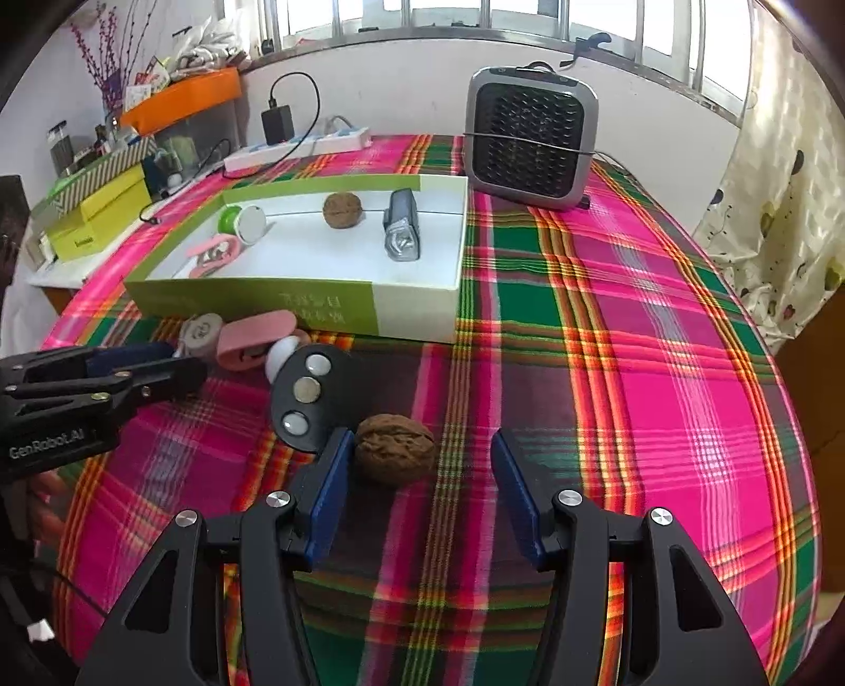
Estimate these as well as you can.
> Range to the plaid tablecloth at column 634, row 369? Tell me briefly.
Around 149 millimetres.
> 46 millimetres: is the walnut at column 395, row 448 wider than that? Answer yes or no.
No.
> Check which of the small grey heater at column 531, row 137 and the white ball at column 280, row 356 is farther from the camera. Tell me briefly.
The small grey heater.
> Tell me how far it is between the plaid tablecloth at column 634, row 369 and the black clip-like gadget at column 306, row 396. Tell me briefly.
Around 162 millimetres.
